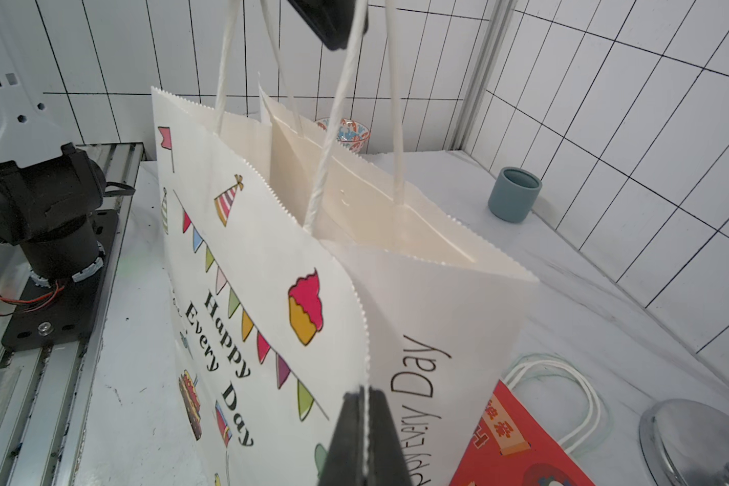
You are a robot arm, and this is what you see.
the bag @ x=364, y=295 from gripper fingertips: 1.2 inches
